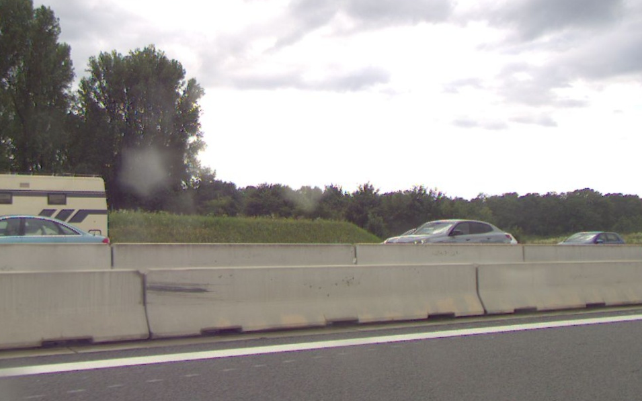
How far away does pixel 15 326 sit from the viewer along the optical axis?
6807 mm

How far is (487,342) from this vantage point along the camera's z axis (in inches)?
337

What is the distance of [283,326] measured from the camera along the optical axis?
8.93m

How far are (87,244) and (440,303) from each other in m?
6.31

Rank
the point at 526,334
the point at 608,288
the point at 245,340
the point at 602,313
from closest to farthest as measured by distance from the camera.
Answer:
the point at 245,340
the point at 526,334
the point at 602,313
the point at 608,288

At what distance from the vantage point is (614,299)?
45.8ft

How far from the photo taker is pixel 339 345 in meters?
8.21

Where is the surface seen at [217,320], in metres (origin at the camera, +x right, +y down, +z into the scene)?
(-1.34, 1.49, 8.42)

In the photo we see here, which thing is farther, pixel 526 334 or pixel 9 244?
pixel 9 244

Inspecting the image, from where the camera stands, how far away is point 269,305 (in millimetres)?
9017

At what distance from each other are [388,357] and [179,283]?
2717mm

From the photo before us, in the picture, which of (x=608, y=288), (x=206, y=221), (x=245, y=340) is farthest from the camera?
(x=206, y=221)

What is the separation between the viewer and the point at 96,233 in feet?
47.5

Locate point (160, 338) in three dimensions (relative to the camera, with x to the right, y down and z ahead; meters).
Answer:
(-1.97, 1.63, 7.89)

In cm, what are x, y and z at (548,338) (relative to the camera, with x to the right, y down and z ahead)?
(280, 169, 897)

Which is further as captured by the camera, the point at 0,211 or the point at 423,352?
the point at 0,211

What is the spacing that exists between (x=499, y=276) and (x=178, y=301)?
243 inches

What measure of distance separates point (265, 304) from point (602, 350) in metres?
4.06

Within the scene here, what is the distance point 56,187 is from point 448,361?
67.9 feet

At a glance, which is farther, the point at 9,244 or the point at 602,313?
the point at 602,313

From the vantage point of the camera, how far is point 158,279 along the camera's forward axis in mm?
8036

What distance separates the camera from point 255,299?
8922 mm

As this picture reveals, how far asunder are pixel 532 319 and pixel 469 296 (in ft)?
3.85
